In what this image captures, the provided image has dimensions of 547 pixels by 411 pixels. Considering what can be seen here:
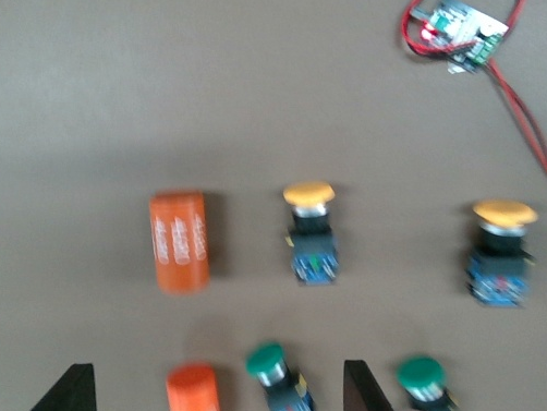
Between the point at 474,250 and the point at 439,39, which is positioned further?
the point at 474,250

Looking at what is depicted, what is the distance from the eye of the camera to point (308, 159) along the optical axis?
351mm

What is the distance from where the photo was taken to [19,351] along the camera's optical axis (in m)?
0.43

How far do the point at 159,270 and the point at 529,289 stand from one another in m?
0.31

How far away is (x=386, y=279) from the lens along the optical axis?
0.37m

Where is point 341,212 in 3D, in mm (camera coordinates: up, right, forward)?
(-6, 57, 359)

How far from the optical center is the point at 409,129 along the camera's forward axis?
0.34 m

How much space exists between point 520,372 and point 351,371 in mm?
315

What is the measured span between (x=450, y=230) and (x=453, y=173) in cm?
4.7

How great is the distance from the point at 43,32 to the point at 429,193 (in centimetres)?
34.9

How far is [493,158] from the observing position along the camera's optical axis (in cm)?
33.5

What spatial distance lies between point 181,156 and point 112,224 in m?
0.10

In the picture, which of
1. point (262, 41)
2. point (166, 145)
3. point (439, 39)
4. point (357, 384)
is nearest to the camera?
point (357, 384)

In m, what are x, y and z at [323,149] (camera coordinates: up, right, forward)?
(0.045, 0.040, 0.348)

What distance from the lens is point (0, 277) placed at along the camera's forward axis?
41.1cm

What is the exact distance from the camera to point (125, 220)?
0.38 metres

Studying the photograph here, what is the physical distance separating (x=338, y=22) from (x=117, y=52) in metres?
0.18

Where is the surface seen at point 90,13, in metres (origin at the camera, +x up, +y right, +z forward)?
(0.158, -0.150, 0.339)

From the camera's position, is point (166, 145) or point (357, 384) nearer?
point (357, 384)

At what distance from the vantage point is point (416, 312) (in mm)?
374

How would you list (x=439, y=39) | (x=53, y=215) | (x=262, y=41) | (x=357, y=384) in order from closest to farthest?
(x=357, y=384) < (x=439, y=39) < (x=262, y=41) < (x=53, y=215)

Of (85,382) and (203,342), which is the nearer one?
(85,382)

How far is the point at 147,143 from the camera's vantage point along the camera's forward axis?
36.1 centimetres
